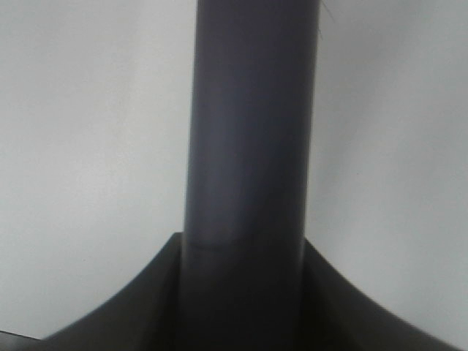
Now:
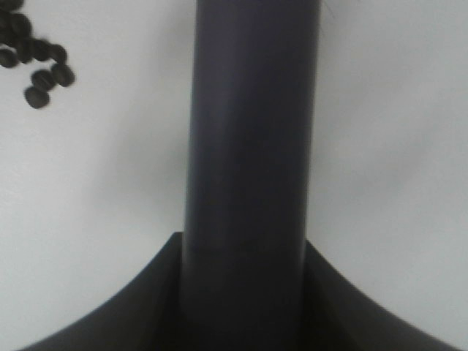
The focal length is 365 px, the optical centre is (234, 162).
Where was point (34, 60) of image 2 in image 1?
out of view
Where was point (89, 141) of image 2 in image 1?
[5, 47]
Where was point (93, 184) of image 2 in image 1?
[17, 80]
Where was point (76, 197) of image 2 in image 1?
[8, 93]
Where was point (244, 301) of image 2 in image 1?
moved
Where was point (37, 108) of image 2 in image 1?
out of view
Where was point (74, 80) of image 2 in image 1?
out of view
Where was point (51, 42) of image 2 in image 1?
out of view
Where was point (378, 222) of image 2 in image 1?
hidden
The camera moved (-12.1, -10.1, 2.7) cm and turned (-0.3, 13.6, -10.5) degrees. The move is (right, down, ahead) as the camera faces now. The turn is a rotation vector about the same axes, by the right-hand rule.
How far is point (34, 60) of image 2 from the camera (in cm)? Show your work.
In image 1: out of view, so can't triangulate
Depth ≈ 16.6 cm
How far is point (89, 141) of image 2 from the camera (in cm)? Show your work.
In image 1: (5, 47)
Lens distortion: small
With the camera's turn undone = (5, 47) rotated by (0.3, -13.6, 10.5) degrees = (-107, -36)
Parallax in x = -107 - 89 = -196 px
Pixels from centre = -107 - 234 = -341 px
Depth = (focal length × move right - pixels from centre × move ahead) / parallax = (365 × (-12.1) - (-341) × 2.7) / (-196) = (-4416.5 - (-920.7)) / (-196) = -3495.8 / (-196) = 17.8 cm
